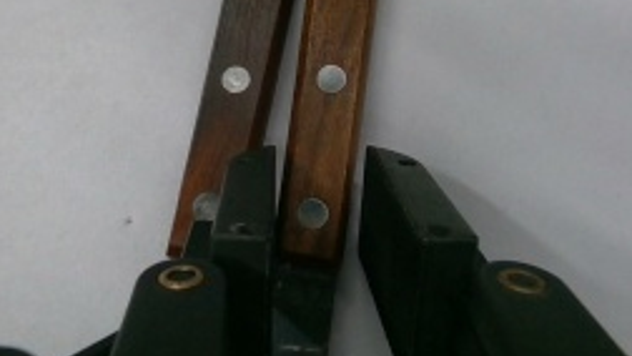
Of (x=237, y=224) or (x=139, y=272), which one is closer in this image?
(x=237, y=224)

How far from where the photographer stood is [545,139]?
0.119 m

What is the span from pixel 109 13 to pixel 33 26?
0.018 m

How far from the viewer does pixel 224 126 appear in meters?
0.092

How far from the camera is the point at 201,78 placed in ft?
0.365

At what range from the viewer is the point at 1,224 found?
10.6cm

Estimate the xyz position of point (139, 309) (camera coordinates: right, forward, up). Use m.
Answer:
(-0.020, 0.061, -0.015)

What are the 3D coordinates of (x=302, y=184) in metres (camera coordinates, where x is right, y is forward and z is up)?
(-0.002, 0.088, -0.001)

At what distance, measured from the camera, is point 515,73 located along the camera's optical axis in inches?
4.77

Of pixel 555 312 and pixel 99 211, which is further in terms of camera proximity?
pixel 99 211

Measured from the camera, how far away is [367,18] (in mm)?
95

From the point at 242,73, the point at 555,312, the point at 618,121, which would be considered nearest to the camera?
the point at 555,312

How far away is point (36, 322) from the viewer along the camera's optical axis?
0.102 metres

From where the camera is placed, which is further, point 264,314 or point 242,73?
point 242,73

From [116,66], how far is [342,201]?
0.060 metres

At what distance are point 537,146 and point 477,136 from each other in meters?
0.012

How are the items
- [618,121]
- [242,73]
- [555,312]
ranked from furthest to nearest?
[618,121] → [242,73] → [555,312]

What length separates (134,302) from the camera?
63mm

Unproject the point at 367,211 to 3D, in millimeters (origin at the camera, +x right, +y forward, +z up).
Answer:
(8, 91, -5)

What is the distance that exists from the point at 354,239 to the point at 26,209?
0.067m

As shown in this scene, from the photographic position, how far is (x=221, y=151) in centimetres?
9.0

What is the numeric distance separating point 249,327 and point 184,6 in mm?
75
